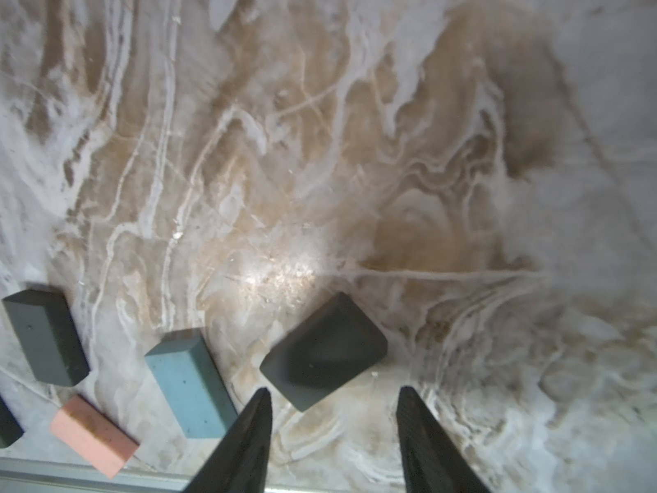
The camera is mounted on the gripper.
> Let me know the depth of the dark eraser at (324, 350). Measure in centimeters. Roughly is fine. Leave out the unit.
10
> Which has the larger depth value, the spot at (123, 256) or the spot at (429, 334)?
spot at (123, 256)
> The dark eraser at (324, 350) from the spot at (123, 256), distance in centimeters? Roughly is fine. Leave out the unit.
9
